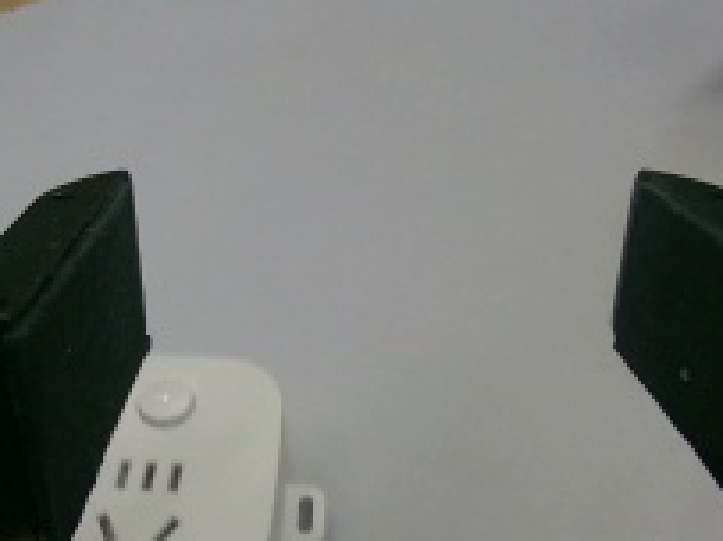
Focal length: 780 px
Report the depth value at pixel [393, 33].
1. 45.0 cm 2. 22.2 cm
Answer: 1
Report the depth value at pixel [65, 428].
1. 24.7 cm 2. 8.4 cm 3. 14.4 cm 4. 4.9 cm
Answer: 2
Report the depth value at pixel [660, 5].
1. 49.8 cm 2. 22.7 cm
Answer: 1
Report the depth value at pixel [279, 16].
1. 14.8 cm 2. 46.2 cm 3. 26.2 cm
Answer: 2
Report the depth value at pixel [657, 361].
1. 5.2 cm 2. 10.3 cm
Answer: 2
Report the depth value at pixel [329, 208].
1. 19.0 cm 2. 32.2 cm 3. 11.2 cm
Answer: 2
